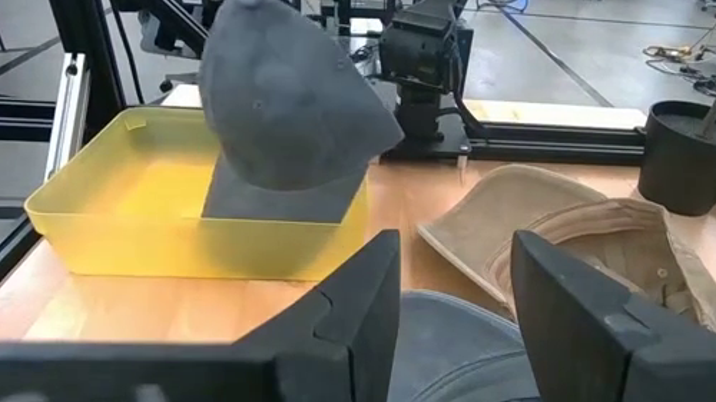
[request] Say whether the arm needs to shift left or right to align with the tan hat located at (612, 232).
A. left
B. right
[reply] B
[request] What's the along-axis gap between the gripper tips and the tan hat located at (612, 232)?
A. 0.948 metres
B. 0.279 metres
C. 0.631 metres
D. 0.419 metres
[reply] B
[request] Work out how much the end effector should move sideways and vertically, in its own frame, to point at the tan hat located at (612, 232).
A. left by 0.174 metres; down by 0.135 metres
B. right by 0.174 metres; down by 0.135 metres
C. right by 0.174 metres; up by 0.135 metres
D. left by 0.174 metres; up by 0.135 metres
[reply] B
